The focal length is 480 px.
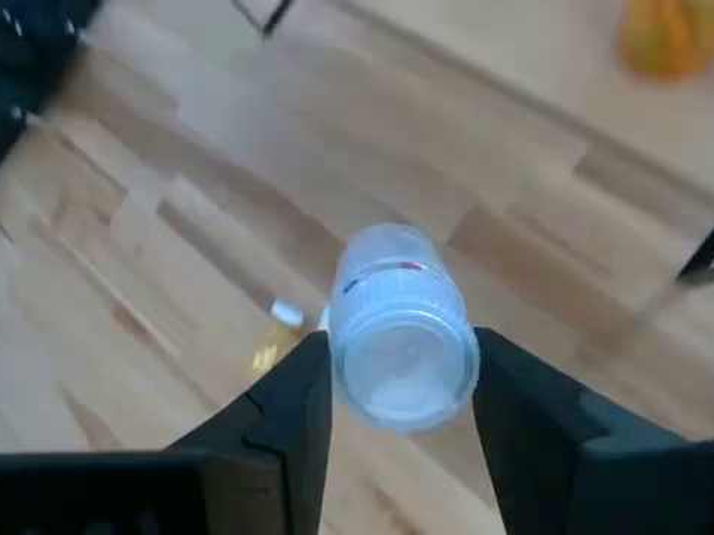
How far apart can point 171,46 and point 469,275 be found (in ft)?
1.220

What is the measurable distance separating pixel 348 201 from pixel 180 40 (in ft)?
0.833

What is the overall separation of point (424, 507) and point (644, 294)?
0.212 metres

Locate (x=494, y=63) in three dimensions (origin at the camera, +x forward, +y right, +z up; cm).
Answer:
(21.9, 6.3, 9.3)

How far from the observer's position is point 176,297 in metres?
0.435

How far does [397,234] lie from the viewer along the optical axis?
151 mm

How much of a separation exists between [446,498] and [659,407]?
15.4cm

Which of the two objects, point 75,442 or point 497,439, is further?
point 75,442

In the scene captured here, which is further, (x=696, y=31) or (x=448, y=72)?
(x=448, y=72)

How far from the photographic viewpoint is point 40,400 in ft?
1.545

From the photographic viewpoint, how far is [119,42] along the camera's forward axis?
503 millimetres

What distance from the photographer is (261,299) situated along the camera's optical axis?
1.336ft

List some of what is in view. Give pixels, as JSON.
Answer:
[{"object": "clear bottle", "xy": [391, 321]}]

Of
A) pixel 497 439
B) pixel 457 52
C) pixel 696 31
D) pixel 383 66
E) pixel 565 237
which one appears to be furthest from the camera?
pixel 383 66

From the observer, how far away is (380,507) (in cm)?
35.3

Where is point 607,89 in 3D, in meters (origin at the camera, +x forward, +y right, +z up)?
(0.201, 0.106, 0.075)

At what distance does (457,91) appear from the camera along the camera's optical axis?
37.8 centimetres

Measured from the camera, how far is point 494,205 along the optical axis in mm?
357
